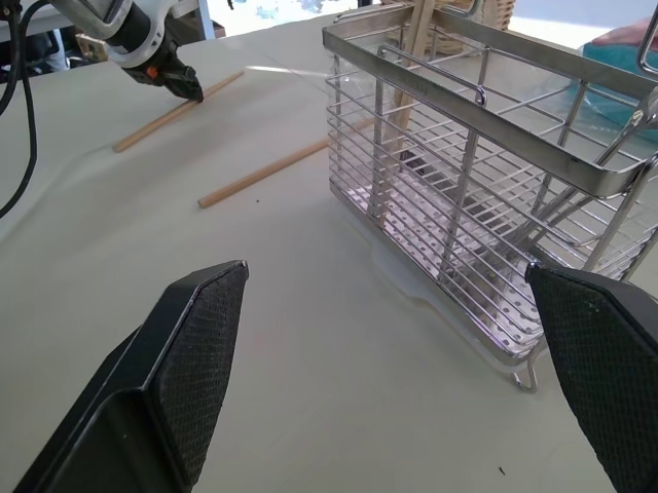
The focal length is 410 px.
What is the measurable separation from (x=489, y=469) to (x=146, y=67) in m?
0.468

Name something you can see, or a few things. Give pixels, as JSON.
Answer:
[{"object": "basket", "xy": [483, 205]}]

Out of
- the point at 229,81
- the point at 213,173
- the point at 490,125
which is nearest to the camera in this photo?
the point at 490,125

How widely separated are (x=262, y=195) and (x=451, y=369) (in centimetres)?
21.3

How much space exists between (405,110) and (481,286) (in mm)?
113

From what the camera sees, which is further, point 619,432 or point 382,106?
point 382,106

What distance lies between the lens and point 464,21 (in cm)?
24.5

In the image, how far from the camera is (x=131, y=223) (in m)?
0.331

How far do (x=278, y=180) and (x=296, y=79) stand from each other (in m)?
0.238

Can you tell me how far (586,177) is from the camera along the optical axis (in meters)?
0.141

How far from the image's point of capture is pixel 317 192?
0.359m

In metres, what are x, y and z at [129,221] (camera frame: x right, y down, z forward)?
(-0.163, -0.022, 0.334)

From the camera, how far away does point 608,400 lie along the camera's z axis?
7.0 centimetres

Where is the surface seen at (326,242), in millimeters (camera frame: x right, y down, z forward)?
(1, -4, 313)

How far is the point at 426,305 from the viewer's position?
0.878ft

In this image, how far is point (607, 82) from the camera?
20.1 centimetres

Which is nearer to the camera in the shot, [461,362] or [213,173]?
[461,362]

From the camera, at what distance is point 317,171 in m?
0.384
